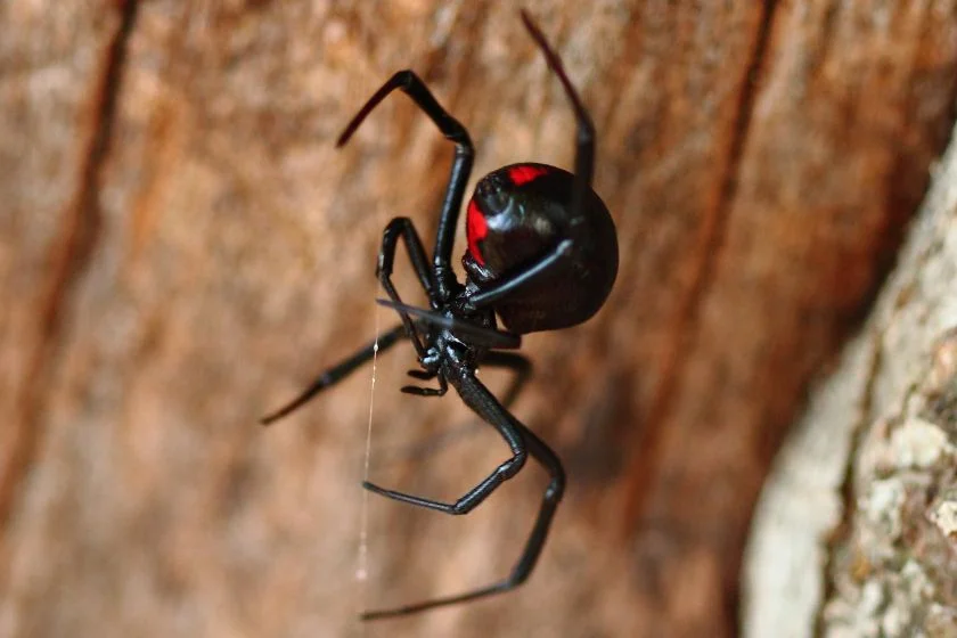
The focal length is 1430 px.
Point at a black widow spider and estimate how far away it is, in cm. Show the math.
Location: (504, 279)
Edges: (449, 603), (526, 15)
Size in the image = √((526 − 449)² + (603 − 15)²) = 593 px
Physical size ≈ 3.6 cm
Distance = focal length × physical size / size in the image = 1430 × 3.6 / 593 = 8.7 cm
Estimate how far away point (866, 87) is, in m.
0.091
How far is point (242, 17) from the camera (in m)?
0.091
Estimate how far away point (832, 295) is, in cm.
10.1
